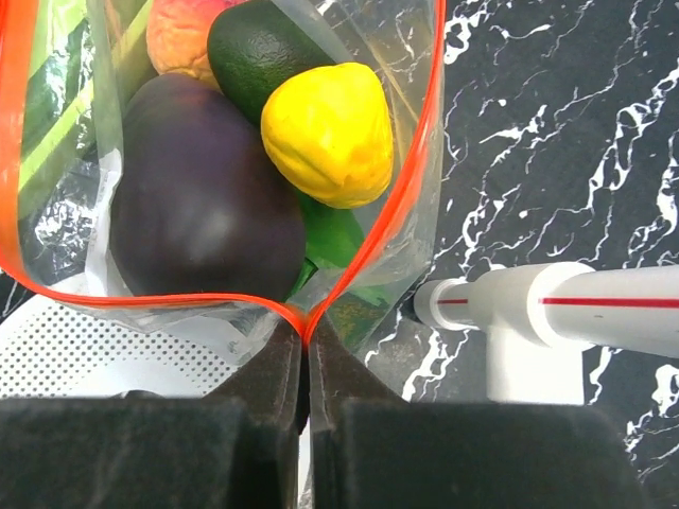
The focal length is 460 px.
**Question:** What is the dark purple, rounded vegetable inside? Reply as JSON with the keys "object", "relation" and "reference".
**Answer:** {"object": "eggplant", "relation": "in", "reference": "clear plastic bag"}

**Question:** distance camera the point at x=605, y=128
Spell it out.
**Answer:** fifteen inches

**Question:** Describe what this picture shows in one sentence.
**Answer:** A dark gripper holds the orange-red edge of a clear plastic bag of fruit and vegetables, with a white pipe with a red stripe lying on a black marble-patterned surface beside it.

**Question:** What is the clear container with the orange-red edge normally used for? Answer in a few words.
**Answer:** Storing or carrying food

